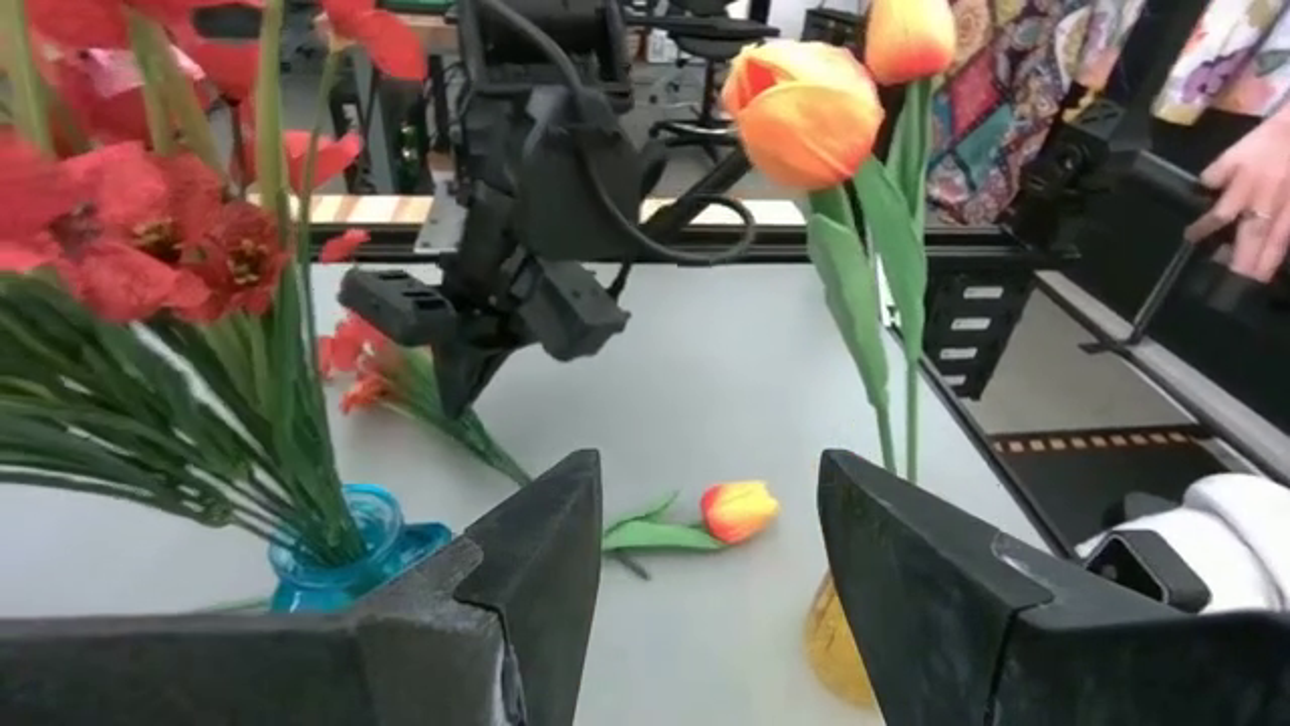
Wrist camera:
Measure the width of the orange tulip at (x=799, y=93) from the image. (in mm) Roughly 35 millimetres.
